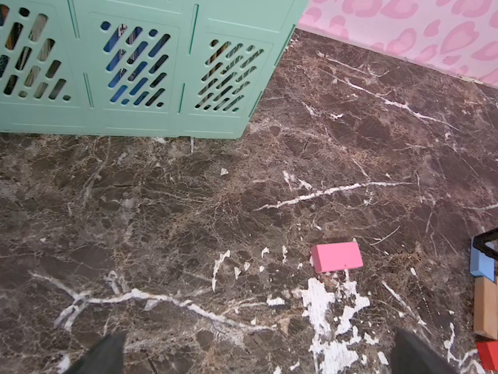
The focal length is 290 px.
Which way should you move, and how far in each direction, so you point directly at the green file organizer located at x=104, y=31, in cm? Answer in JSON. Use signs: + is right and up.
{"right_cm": -11.4, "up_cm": 8.7}
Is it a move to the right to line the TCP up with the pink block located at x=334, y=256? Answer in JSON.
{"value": true}
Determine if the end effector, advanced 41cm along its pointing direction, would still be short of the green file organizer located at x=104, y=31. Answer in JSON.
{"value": false}
